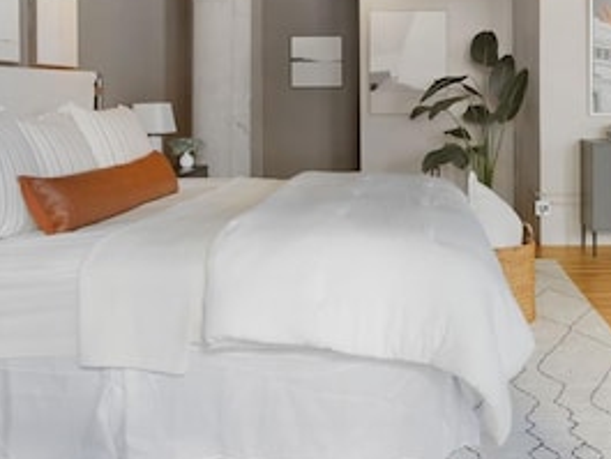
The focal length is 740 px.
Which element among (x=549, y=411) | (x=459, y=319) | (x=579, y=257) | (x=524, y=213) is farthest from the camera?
(x=524, y=213)

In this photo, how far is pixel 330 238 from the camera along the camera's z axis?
2.32 meters

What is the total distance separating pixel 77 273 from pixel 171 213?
0.71m

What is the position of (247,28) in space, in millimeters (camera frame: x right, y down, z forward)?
(-446, -1591, 5814)

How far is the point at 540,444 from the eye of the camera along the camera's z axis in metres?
2.46

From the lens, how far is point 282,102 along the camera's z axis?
26.5 feet

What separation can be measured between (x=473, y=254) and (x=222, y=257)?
0.77m

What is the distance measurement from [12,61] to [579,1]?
3.88 meters

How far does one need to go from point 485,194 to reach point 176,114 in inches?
141

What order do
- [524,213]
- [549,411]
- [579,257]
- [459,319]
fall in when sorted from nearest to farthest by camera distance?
[459,319] < [549,411] < [579,257] < [524,213]

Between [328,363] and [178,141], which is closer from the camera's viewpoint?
[328,363]

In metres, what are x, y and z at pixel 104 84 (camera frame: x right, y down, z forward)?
(-1.28, -0.96, 4.97)

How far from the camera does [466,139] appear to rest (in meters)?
5.86

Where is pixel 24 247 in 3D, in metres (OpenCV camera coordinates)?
(-0.87, 0.04, 2.55)

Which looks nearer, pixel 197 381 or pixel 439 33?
pixel 197 381

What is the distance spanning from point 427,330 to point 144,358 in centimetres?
86

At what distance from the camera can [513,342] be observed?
221 cm

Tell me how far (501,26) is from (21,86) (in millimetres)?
4366

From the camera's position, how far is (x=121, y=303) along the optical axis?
7.89 ft

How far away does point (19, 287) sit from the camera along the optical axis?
2.49 metres

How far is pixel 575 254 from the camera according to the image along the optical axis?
5.20 meters

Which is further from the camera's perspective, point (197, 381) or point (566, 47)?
point (566, 47)

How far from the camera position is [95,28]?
4.80m
